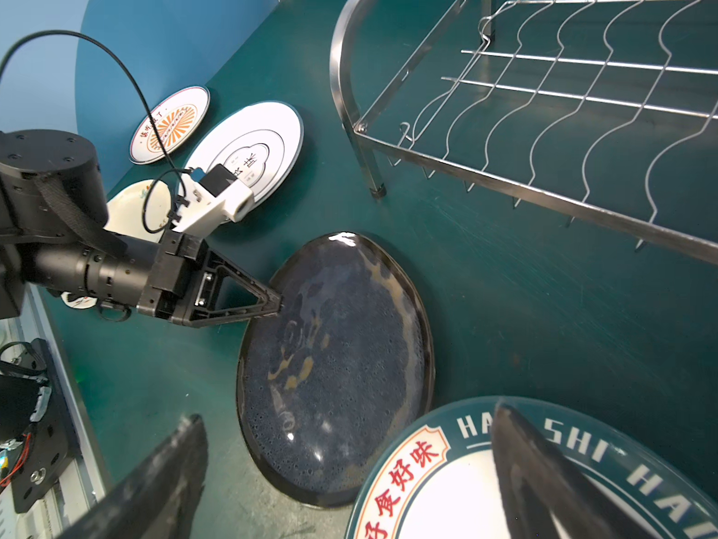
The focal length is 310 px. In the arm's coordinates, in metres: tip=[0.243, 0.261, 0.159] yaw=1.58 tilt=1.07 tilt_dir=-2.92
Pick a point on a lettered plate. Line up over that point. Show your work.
Lettered plate: pixel (428, 501)
Going straight down, the gripper lands at: (411, 451)
Offset right in the picture ≈ 0.005 m
Offset up in the picture ≈ -0.025 m
Picture right, in the arm's axes = (cos(yaw), sin(yaw)) = (cos(1.58), sin(1.58)) = (-0.009, 1.000)
Picture up, in the arm's axes = (-sin(yaw), cos(yaw)) = (-1.000, -0.009)
Move = offset right × picture right + offset up × picture up = 0.005 × (-0.009, 1.000) + (-0.025) × (-1.000, -0.009) = (0.025, 0.005) m
Goal = tip + move = (0.243, 0.261) + (0.025, 0.005) = (0.268, 0.266) m
Distance to move = √(0.025² + 0.005²) = 0.025 m
Lined up before moving (within 0.02 m)? 0.025 ≥ 0.02, so no
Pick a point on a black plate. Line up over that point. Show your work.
Black plate: pixel (336, 371)
Going straight down, the gripper lands at: (411, 451)
Offset right in the picture ≈ -0.059 m
Offset up in the picture ≈ 0.055 m
Picture right, in the arm's axes = (cos(yaw), sin(yaw)) = (cos(1.58), sin(1.58)) = (-0.009, 1.000)
Picture up, in the arm's axes = (-sin(yaw), cos(yaw)) = (-1.000, -0.009)
Move = offset right × picture right + offset up × picture up = -0.059 × (-0.009, 1.000) + 0.055 × (-1.000, -0.009) = (-0.054, -0.059) m
Goal = tip + move = (0.243, 0.261) + (-0.054, -0.059) = (0.189, 0.202) m
Distance to move = √((-0.054)² + (-0.059)²) = 0.080 m
Lined up before moving (within 0.02 m)? 0.080 ≥ 0.02, so no
